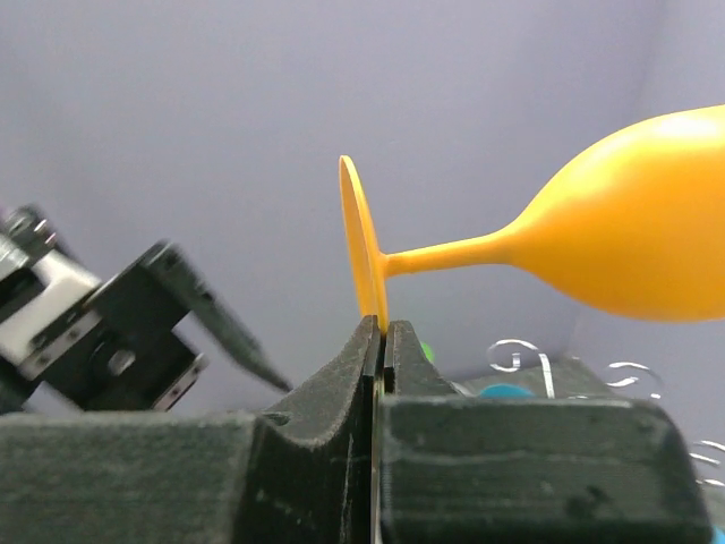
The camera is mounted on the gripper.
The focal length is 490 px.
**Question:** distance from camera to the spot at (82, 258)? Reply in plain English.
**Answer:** The camera depth at the spot at (82, 258) is 65.7 cm.

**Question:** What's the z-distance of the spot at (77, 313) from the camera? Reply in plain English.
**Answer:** The range from the camera to the spot at (77, 313) is 30.8 cm.

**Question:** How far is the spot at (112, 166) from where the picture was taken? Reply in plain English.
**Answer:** Relative to the camera, the spot at (112, 166) sits at a depth of 62.1 cm.

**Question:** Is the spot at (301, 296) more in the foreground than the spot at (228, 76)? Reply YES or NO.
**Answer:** NO.

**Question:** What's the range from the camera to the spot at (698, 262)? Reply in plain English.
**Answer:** The distance from the camera to the spot at (698, 262) is 14.2 cm.

